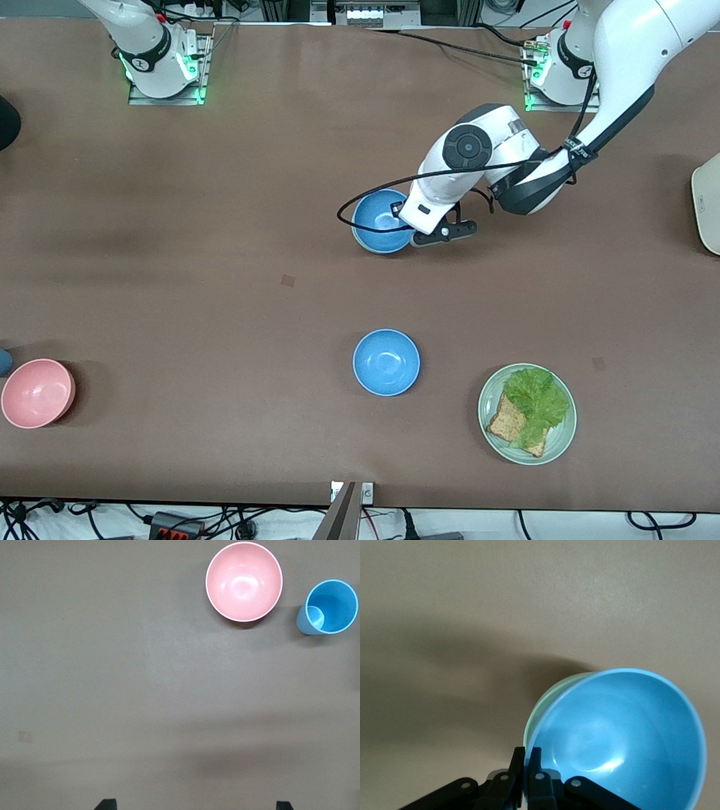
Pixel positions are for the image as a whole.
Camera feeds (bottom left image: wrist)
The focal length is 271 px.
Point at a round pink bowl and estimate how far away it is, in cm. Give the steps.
Position in the image: (243, 582)
Endpoints: (205, 582), (282, 582)
Apparent span = 282 − 205 = 77 px
Actual span ≈ 13.6 cm
Distance from the camera = focal length × actual span / apparent span = 271 × 13.6 / 77 = 47.9 cm
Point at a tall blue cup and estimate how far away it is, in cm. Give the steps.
Position in the image: (329, 607)
Endpoints: (327, 579), (327, 634)
Apparent span = 634 − 579 = 55 px
Actual span ≈ 9.6 cm
Distance from the camera = focal length × actual span / apparent span = 271 × 9.6 / 55 = 47.3 cm
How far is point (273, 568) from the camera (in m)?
0.478
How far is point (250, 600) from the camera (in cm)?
51.3
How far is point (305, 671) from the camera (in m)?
0.540
